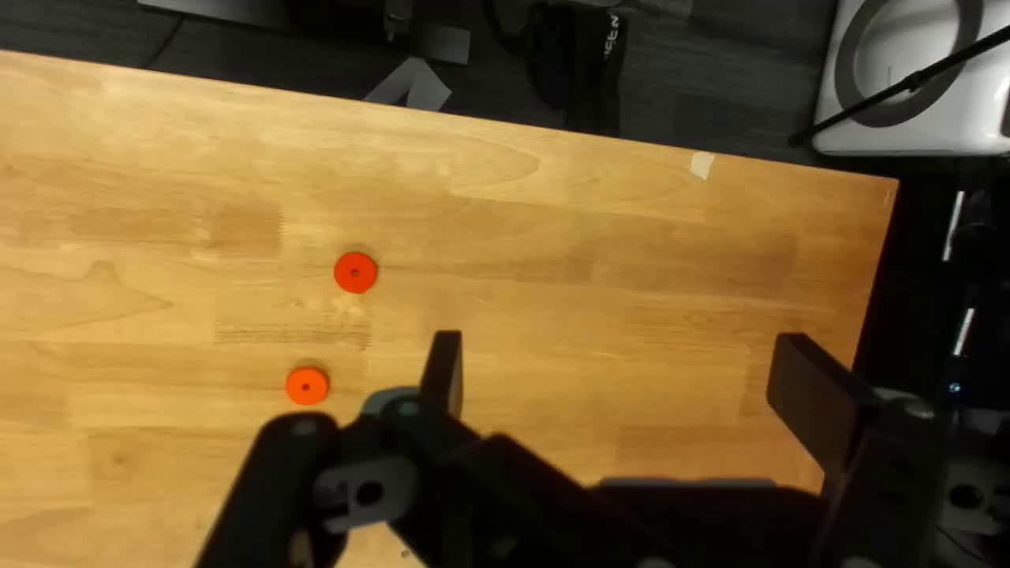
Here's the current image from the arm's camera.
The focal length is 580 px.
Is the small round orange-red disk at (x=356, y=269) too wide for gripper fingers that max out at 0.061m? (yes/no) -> no
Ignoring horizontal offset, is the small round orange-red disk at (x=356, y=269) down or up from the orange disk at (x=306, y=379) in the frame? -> up
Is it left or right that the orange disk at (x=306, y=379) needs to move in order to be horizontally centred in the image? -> right
